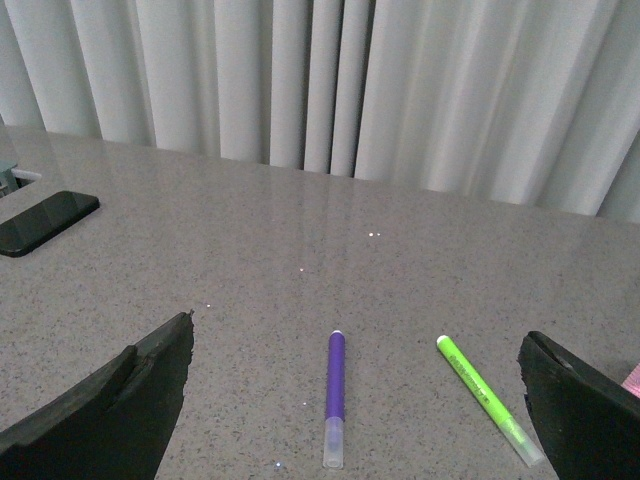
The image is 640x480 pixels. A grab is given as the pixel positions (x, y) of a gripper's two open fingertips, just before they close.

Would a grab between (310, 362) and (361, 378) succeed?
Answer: Yes

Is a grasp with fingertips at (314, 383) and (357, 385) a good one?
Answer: Yes

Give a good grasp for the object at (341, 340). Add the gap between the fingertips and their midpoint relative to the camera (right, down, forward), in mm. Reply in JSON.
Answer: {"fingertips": [[315, 372], [355, 376]], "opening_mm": 36, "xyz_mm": [15, 117, 363]}

